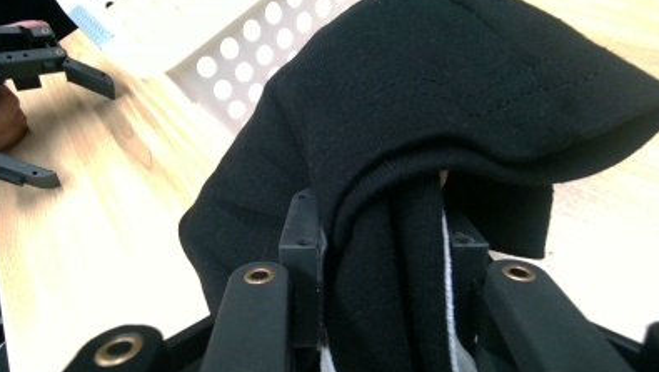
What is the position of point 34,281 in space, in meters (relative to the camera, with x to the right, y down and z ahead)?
(-0.193, 0.062, 0.238)

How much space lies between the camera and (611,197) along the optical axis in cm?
15.6

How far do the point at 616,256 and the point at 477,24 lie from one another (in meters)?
0.12

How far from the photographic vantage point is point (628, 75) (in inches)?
2.88

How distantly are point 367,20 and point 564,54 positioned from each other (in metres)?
0.04

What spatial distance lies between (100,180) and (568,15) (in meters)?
0.34

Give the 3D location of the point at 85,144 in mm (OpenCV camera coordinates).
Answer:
(-205, -35, 306)

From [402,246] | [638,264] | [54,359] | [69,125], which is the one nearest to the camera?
[402,246]

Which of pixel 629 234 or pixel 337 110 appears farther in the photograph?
pixel 629 234

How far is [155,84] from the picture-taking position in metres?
0.32

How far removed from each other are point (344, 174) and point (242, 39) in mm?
142

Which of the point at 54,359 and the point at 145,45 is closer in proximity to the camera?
the point at 54,359

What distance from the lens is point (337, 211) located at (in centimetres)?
7.3

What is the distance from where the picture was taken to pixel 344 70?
0.281 feet

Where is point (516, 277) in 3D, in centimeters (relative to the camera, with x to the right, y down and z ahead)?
(3.4, 1.7, 6.6)

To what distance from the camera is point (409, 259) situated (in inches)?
2.72

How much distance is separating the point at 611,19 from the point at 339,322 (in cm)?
24.5

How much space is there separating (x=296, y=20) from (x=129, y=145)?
171 millimetres

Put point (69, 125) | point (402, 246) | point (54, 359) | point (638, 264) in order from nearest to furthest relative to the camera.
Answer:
point (402, 246), point (638, 264), point (54, 359), point (69, 125)

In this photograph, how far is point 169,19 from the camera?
33.9 cm

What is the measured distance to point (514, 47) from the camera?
0.08 m

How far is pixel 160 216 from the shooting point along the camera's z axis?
0.23 metres

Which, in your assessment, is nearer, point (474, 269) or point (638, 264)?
point (474, 269)
